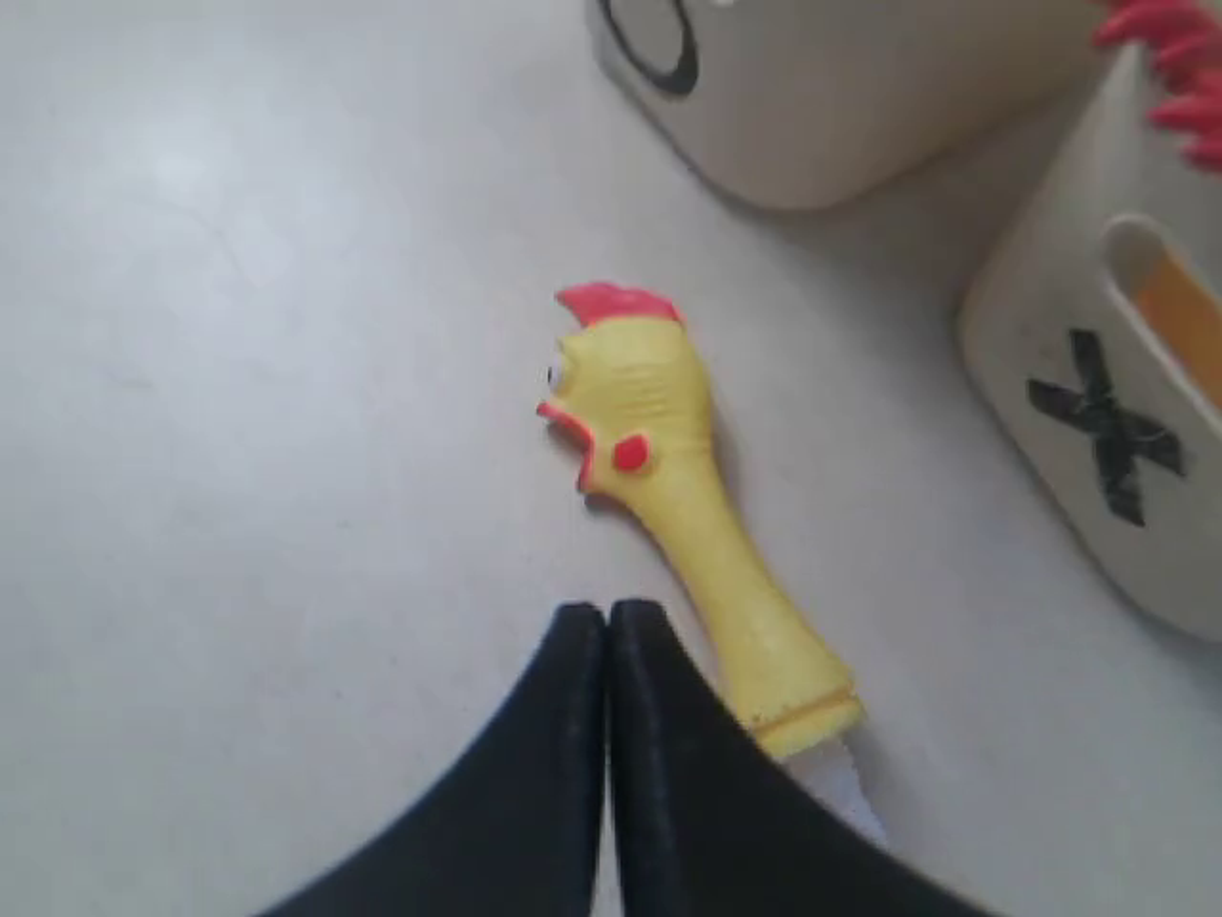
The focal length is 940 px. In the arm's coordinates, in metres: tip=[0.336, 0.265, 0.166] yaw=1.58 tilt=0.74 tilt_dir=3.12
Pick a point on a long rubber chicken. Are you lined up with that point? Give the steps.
Long rubber chicken: at (631, 383)
Spot straight below the gripper: (576, 741)
Error right in the picture ≈ 0.015 m
Error up in the picture ≈ 0.110 m
Picture right, in the arm's axes = (cos(yaw), sin(yaw)) = (cos(1.58), sin(1.58)) = (-0.009, 1.000)
Picture up, in the arm's axes = (-sin(yaw), cos(yaw)) = (-1.000, -0.009)
Move = error right · picture right + error up · picture up = 0.015 · (-0.009, 1.000) + 0.110 · (-1.000, -0.009) = (-0.110, 0.014) m
New position = tip + move = (0.336, 0.265) + (-0.110, 0.014) = (0.226, 0.279) m
Distance to move = √((-0.110)² + 0.014²) = 0.111 m
Lined up (within 0.02 m)? 0.111 ≥ 0.02, so no
